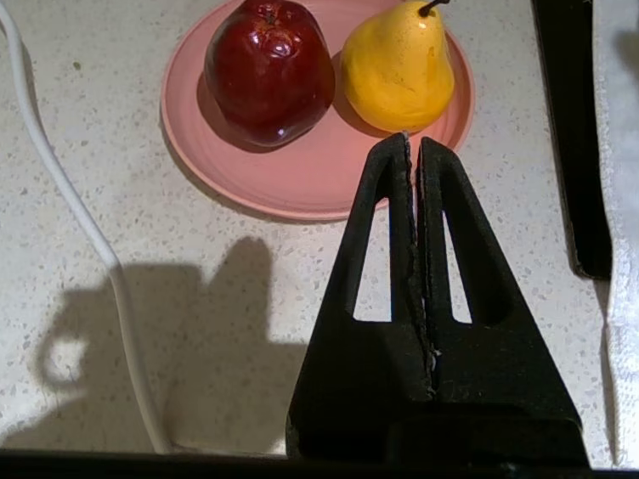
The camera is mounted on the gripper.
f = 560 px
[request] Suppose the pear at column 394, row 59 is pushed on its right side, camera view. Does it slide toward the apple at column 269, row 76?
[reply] Yes
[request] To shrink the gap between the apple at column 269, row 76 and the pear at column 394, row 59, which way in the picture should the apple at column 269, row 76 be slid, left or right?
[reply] Right
